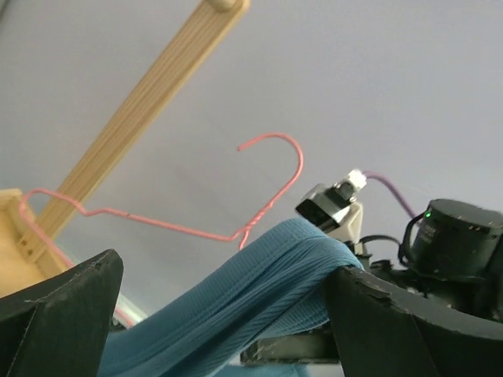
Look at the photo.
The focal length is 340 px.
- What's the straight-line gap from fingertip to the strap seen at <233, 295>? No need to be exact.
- 3 centimeters
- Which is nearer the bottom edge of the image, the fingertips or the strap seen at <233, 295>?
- the strap seen at <233, 295>
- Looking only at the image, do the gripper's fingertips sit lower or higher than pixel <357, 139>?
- lower
